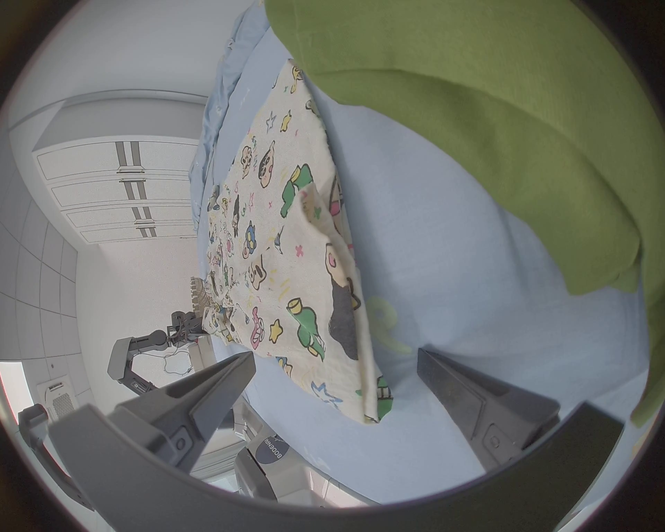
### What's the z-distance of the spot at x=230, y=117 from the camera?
Somewhere near 34.7 centimeters.

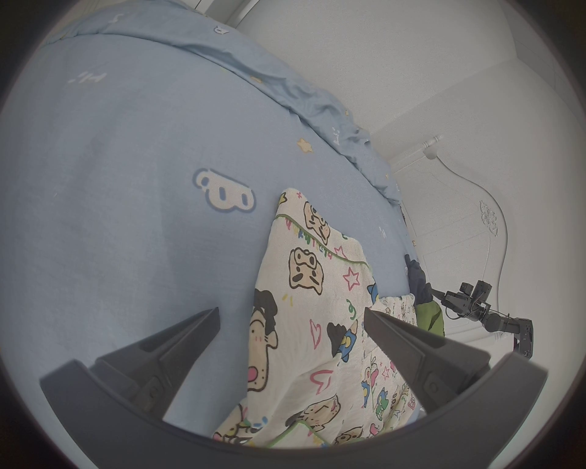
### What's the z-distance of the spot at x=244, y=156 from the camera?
Somewhere near 14.6 centimeters.

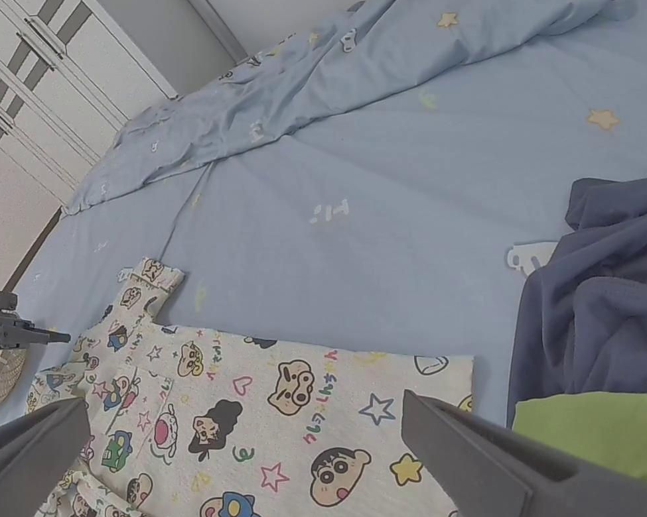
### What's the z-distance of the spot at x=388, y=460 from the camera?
Somewhere near 23.3 centimeters.

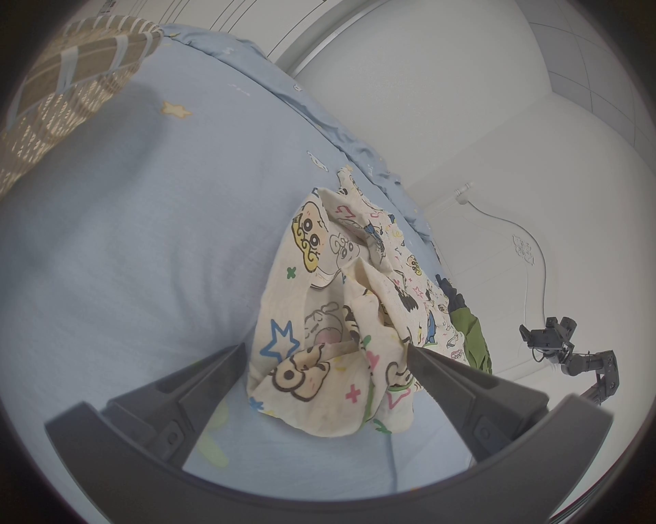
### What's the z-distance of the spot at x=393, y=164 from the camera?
Somewhere near 158.1 centimeters.

